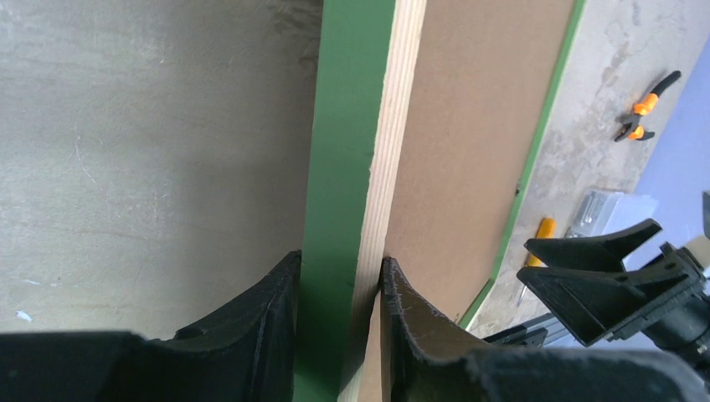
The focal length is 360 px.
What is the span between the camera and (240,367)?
0.216 ft

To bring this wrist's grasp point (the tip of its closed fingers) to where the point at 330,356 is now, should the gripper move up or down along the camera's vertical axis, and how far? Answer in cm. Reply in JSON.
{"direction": "down", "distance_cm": 2.6}

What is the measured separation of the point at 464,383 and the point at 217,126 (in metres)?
0.179

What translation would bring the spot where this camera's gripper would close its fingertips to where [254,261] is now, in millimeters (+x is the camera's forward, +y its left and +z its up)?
(82, 60, -12)

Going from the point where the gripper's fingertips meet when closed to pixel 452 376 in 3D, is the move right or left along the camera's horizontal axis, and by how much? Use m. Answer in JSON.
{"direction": "right", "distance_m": 0.020}

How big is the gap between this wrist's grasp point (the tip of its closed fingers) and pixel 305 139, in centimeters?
9.5

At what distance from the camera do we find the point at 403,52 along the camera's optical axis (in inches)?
3.77

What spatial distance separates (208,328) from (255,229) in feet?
0.490

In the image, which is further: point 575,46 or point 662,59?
point 662,59

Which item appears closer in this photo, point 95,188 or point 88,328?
point 95,188

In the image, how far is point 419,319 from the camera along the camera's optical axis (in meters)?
0.084

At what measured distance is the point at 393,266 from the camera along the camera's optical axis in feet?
0.415

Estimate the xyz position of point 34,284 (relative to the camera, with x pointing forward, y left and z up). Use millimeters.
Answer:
(174, 159, -39)

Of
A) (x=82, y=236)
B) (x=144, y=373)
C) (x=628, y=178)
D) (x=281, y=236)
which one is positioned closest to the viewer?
(x=144, y=373)

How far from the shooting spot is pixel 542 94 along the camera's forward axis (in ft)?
1.169

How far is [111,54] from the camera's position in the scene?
15.6cm

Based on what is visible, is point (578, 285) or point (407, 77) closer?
point (407, 77)

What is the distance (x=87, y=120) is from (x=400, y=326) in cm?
16.8

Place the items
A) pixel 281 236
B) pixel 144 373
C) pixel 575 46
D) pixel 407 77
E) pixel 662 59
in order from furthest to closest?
pixel 662 59, pixel 575 46, pixel 281 236, pixel 407 77, pixel 144 373

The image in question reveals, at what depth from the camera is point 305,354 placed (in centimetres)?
12.2

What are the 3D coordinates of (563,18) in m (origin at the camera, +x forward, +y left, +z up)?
(0.335, -0.191, 0.174)

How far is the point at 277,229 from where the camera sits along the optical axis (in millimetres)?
229

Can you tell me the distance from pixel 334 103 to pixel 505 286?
0.454 m

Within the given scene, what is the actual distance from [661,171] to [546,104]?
481 millimetres

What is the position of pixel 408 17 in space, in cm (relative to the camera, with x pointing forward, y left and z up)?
(9.3, -1.2, 4.9)

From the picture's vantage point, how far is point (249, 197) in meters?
0.210
